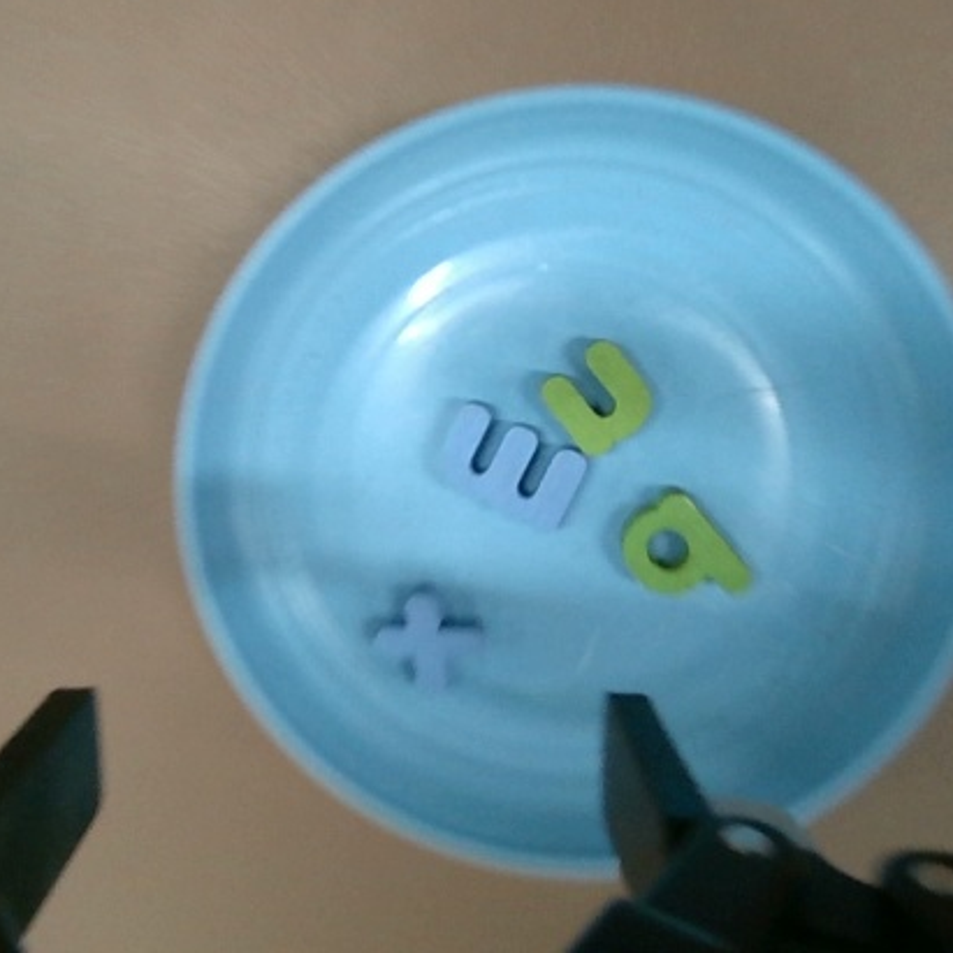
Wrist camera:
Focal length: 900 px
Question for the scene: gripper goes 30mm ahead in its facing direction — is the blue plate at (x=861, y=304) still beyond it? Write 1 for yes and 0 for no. 1
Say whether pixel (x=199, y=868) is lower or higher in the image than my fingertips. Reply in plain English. In the image, pixel (x=199, y=868) appears lower than the fingertips.
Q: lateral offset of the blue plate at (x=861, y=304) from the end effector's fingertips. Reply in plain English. The lateral shift required before the jaws line up with the blue plate at (x=861, y=304) is 0.120m right.
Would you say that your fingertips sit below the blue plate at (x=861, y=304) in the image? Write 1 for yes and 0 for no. 1.
